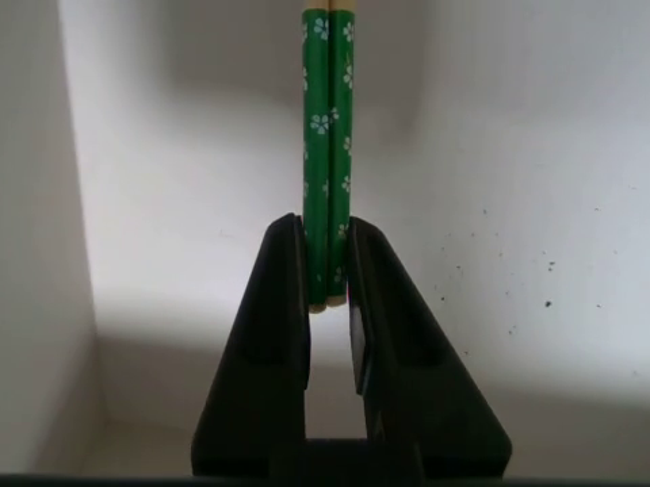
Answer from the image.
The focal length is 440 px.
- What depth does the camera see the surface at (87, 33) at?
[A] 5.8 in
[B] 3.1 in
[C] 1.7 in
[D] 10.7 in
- A
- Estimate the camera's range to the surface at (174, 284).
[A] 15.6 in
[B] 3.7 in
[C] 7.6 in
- C
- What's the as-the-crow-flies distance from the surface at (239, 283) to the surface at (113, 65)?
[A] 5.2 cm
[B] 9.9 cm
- B
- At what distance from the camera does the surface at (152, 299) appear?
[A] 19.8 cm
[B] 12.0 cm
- A
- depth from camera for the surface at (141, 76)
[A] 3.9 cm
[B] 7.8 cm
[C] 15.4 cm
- C
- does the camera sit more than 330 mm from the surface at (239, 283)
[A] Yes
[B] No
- B
